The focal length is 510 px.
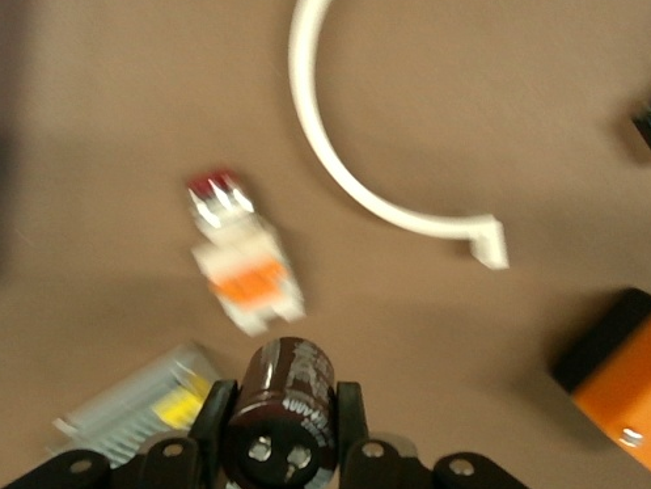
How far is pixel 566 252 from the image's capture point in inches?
10.90

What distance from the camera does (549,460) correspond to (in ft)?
0.998

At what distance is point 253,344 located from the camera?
28.4cm

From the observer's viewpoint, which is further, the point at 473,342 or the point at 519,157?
the point at 473,342

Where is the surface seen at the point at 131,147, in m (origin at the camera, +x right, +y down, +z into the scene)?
(-0.100, -0.050, 0.259)

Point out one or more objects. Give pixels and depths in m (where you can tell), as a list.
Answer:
- white-orange lamp [246,270]: 0.248 m
- mesh module [144,404]
- capacitor [282,417]: 0.124 m

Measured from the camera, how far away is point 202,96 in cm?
25.5

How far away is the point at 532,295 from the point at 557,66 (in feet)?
0.398

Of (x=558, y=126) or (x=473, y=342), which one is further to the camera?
(x=473, y=342)

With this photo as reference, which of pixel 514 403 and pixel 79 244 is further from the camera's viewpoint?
pixel 514 403

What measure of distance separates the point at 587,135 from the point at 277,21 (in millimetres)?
170

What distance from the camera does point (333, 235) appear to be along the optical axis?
10.71 inches

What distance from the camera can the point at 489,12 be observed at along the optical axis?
0.250 meters

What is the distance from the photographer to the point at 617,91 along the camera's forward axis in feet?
0.851

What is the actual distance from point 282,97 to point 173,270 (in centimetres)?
10.9

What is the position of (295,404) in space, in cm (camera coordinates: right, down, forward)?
(-0.7, 3.9, 12.5)

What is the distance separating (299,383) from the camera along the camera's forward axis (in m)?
0.136

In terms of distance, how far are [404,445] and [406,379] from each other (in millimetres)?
117
